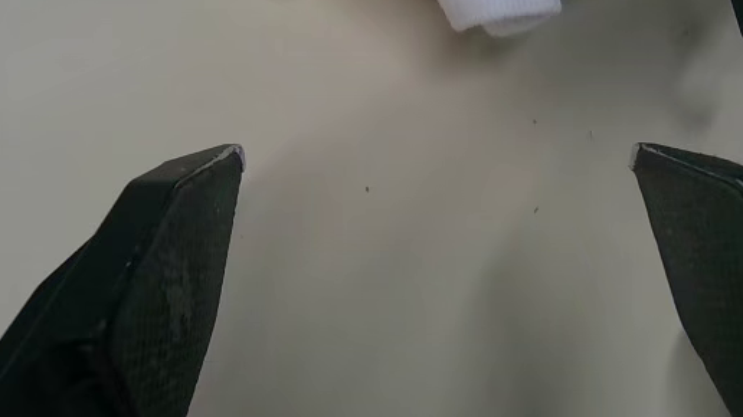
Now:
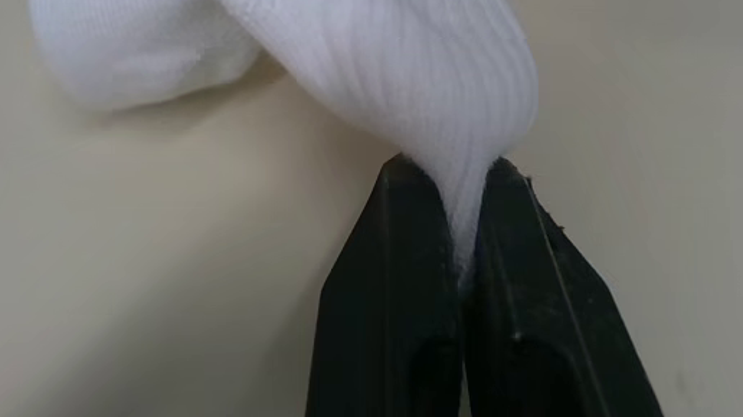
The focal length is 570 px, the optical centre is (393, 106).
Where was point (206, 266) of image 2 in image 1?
[318, 90]
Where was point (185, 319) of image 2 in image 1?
[308, 116]
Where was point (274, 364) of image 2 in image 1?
[364, 137]
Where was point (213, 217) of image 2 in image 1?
[320, 64]
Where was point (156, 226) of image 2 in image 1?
[284, 68]
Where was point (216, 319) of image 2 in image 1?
[327, 116]
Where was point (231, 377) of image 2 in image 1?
[340, 143]
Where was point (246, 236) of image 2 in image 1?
[341, 74]
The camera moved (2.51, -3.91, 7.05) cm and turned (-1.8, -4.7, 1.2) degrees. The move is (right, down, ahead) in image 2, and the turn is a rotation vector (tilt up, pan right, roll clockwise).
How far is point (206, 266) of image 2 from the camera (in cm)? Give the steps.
Same point in image 1: (318, 90)
Lens distortion: small
Without the rotation = (318, 90) rotated by (1.8, 4.7, -1.2) degrees = (365, 73)
Parallax in y = 73 - 266 = -193 px
Pixels from centre = 73 - 106 = -33 px
Depth = (focal length * move down - pixels from centre * move ahead) / parallax = (570 * (-3.91) - (-33) * 7.05) / (-193) = (-2228.7 - (-232.65)) / (-193) = -1996.05 / (-193) = 10.3 cm
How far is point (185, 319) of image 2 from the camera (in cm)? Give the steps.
Same point in image 1: (308, 116)
Lens distortion: small
Without the rotation = (308, 116) rotated by (1.8, 4.7, -1.2) degrees = (355, 99)
Parallax in y = 99 - 319 = -220 px
Pixels from centre = 99 - 106 = -7 px
Depth = (focal length * move down - pixels from centre * move ahead) / parallax = (570 * (-3.91) - (-7) * 7.05) / (-220) = (-2228.7 - (-49.35)) / (-220) = -2179.35 / (-220) = 9.9 cm
